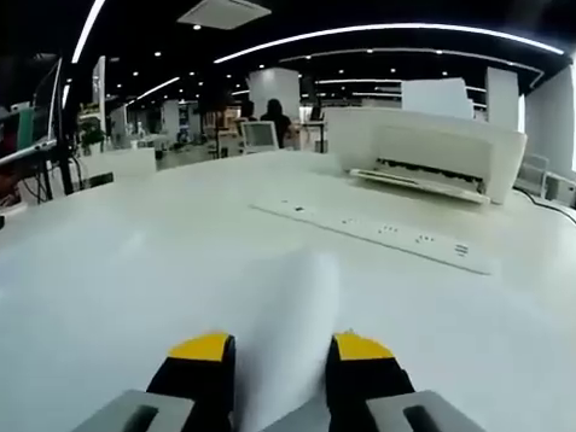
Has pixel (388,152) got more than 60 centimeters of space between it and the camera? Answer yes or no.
no
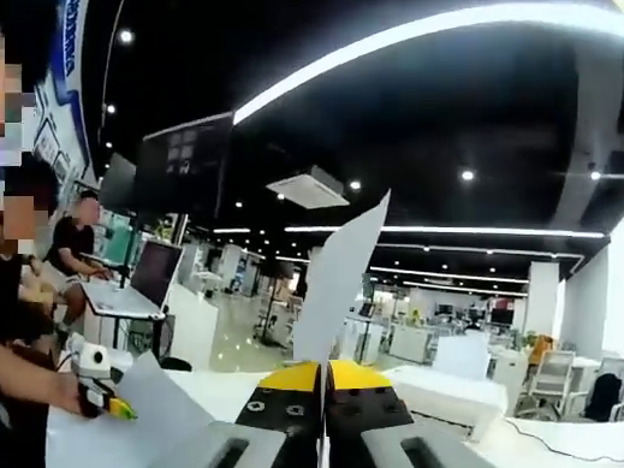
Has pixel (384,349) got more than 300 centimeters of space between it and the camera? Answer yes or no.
yes
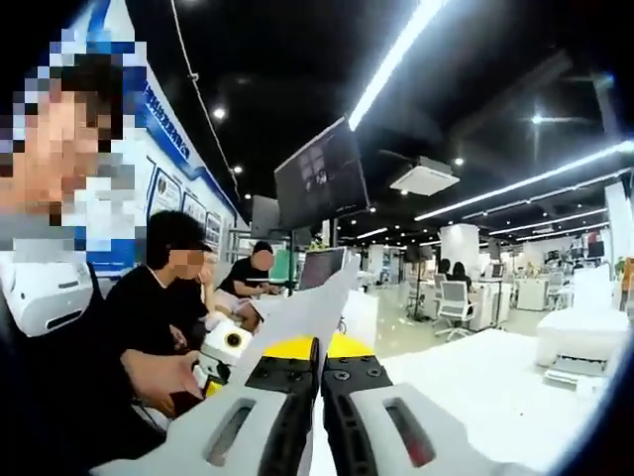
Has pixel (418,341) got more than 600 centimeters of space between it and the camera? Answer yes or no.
no
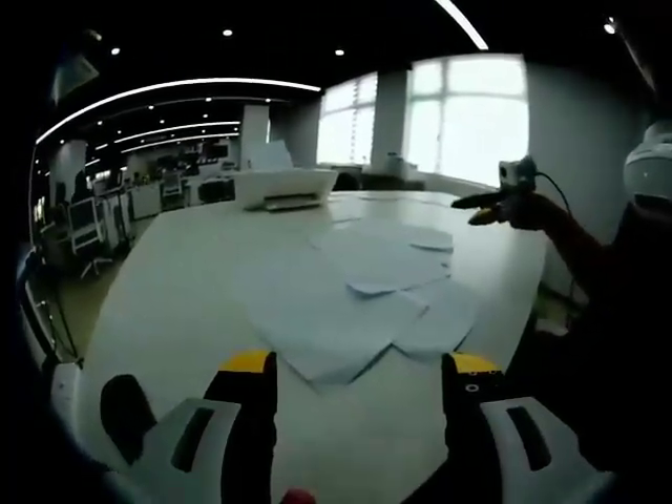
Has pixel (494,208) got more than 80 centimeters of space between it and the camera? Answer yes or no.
no
